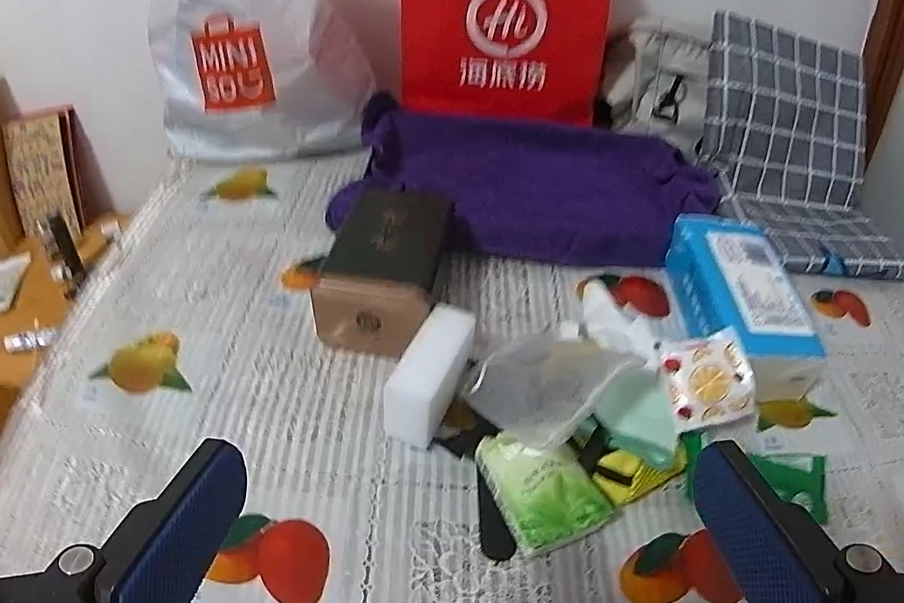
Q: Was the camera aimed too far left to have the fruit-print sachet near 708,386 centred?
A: Yes
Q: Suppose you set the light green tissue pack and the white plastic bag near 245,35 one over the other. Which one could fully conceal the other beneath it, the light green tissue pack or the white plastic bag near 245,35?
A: The white plastic bag
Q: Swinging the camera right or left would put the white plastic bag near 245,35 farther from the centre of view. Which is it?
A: Right
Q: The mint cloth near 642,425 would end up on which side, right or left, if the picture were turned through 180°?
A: Left
